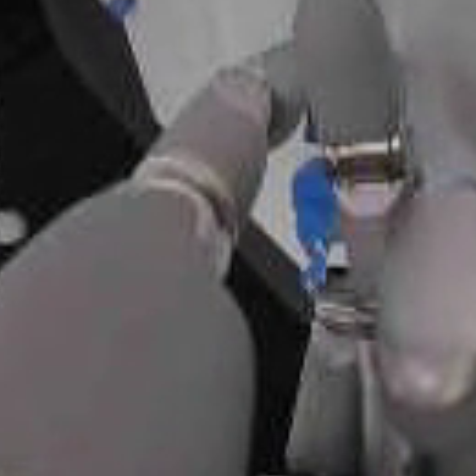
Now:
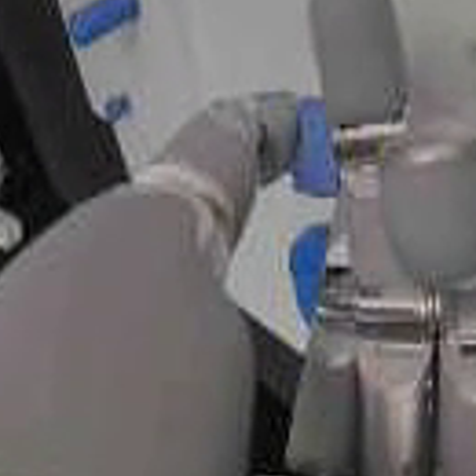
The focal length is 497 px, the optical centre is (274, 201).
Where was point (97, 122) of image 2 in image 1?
[103, 9]
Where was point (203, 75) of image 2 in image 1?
out of view
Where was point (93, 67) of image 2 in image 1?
out of view
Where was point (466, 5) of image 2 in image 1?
out of view
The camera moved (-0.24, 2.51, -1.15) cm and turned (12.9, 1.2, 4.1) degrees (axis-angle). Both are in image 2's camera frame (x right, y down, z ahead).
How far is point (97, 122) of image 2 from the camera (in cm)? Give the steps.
Match in image 1: (103, 9)
Lens distortion: too large to triangulate
Estimated depth ≈ 43.4 cm
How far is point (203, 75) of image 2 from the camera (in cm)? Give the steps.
Match in image 1: out of view, so can't triangulate
Estimated depth ≈ 25.5 cm
